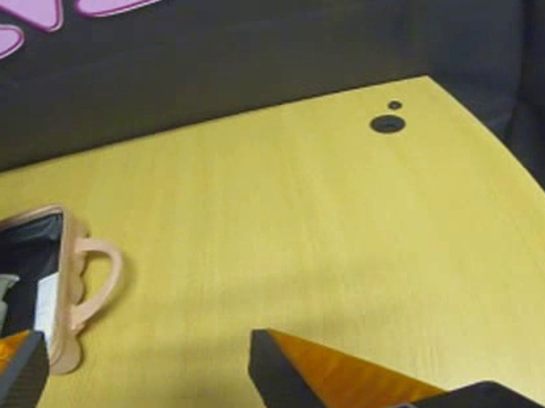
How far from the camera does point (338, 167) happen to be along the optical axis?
567mm

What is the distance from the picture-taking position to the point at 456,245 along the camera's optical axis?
1.446 feet

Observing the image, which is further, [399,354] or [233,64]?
[233,64]

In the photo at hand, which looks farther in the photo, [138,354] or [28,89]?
[28,89]

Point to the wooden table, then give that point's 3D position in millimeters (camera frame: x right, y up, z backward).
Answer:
(343,257), at (88, -70, -463)

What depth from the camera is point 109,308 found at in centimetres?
45.2

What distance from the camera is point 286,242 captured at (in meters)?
0.49

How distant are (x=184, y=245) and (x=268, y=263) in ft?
0.40

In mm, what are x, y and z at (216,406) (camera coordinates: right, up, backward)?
(-39, -228, -347)

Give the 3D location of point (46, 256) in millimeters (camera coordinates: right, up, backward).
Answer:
(-333, -92, -523)

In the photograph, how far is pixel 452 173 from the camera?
0.52 meters

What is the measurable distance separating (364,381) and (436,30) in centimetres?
66.8

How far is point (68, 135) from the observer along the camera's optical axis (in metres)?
0.63

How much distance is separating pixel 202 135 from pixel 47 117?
0.27 metres

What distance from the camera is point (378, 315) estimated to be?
1.308 feet

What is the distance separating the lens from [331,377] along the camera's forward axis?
11.3 cm

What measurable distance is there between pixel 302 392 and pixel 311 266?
35.5 cm

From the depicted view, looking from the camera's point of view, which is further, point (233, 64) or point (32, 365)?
point (233, 64)
